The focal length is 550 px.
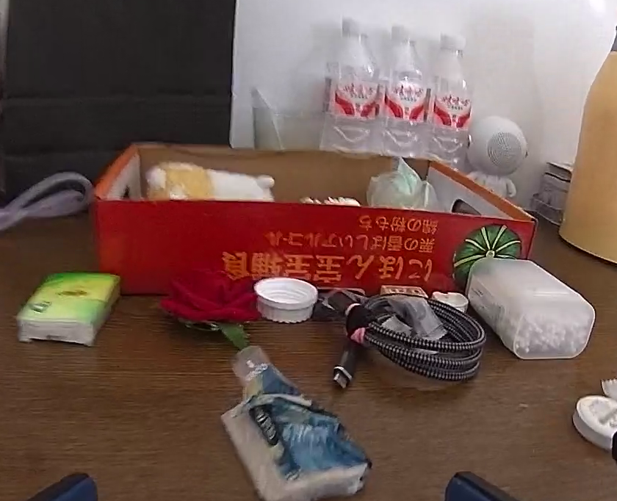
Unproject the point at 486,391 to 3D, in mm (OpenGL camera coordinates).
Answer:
(104, -78, -299)

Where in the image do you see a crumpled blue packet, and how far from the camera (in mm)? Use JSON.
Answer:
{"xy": [294, 442], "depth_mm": 214}

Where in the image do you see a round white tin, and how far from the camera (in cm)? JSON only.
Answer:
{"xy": [602, 416], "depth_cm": 26.5}

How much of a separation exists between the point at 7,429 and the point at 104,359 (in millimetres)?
76

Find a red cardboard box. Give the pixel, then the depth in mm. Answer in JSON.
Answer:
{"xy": [312, 247], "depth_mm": 378}

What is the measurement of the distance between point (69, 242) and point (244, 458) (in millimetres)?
320

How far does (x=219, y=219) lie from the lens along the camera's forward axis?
14.11 inches

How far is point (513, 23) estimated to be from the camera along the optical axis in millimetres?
677

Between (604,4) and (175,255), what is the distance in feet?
2.39

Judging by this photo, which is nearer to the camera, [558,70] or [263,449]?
[263,449]

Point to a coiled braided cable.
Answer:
(422, 332)

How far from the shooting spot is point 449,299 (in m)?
0.39

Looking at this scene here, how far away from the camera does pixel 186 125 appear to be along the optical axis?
557mm

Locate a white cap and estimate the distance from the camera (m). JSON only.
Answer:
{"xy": [286, 299], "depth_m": 0.351}

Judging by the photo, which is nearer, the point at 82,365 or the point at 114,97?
the point at 82,365

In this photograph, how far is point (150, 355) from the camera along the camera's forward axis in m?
0.30

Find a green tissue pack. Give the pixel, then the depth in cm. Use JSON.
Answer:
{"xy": [70, 306], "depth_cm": 30.6}

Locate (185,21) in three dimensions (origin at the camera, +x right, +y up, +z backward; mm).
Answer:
(-121, 239, -522)

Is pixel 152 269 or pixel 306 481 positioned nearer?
pixel 306 481

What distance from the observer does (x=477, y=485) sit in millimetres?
117

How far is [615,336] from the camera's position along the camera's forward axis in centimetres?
38.8

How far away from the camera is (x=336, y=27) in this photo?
65.1cm

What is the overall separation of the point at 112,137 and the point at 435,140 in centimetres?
38.0
